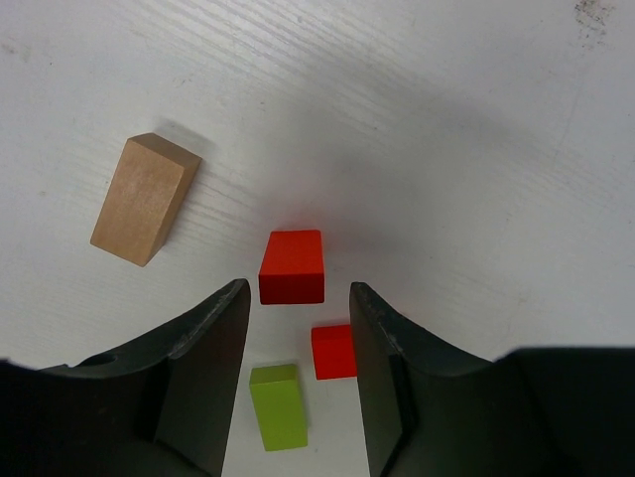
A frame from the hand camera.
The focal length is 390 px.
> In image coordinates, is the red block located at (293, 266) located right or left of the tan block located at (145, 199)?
right
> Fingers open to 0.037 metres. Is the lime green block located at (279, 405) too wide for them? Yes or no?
no
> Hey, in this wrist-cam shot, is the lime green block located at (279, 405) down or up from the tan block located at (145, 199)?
down
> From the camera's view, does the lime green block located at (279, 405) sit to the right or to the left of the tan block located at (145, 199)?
right
